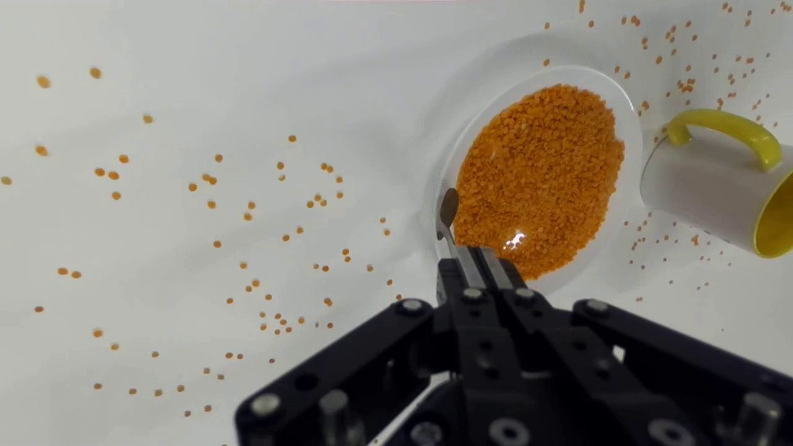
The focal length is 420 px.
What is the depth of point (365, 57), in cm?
24.7
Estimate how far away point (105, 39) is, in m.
0.20
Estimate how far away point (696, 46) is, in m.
0.34
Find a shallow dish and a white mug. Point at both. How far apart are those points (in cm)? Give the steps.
Shallow dish: pixel (630, 171), depth ≈ 33.6 cm
White mug: pixel (705, 179), depth ≈ 32.5 cm
Difference across the image ≈ 5.2 cm
Depth difference = 33.6 − 32.5 = 1.1 cm
Distance = √(difference across the image² + depth difference²) = √(5.2² + 1.1²) = 5.3 cm
